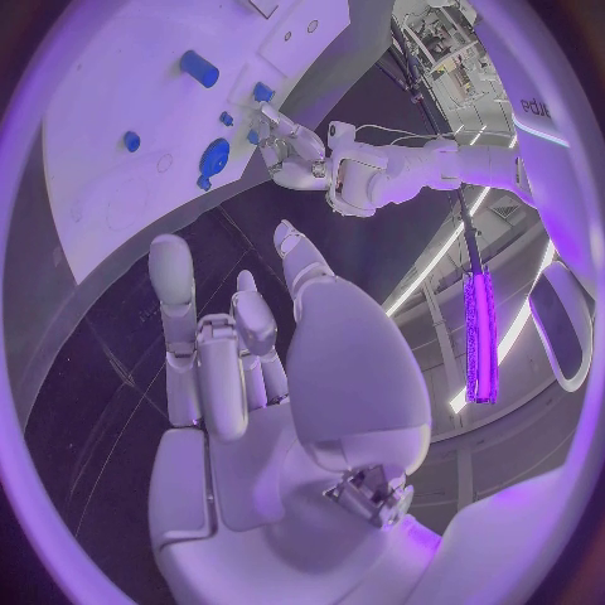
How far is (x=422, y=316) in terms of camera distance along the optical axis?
2.588 m

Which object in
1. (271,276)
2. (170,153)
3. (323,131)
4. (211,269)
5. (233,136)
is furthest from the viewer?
(271,276)

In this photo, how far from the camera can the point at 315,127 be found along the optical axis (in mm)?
572

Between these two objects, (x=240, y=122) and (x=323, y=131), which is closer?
(x=240, y=122)

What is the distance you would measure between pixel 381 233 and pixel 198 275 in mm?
1126

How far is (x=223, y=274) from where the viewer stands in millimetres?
805

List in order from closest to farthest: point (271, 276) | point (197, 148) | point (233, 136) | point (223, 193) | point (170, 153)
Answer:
point (170, 153) → point (197, 148) → point (233, 136) → point (223, 193) → point (271, 276)

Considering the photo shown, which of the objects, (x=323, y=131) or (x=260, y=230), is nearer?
(x=323, y=131)

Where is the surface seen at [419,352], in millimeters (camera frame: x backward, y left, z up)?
(-2417, -2076, -692)

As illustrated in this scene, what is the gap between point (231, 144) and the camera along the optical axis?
0.820ft

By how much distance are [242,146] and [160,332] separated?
0.656 meters

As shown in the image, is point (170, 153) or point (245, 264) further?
point (245, 264)

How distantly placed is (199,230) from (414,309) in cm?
349.1

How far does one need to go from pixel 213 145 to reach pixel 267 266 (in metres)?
0.752

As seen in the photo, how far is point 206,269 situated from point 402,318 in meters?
3.349

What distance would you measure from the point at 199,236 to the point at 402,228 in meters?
1.289

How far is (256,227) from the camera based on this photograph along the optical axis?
915mm

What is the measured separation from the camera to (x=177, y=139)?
13.9 centimetres

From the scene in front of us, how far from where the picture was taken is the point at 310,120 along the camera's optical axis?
46.1 centimetres

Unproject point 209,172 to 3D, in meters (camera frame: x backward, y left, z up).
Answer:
(-0.234, 0.147, 0.175)

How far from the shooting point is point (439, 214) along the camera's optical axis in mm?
1015

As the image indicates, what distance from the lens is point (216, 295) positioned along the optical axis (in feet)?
2.509

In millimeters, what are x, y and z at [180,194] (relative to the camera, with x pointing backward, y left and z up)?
(-226, 196, 145)
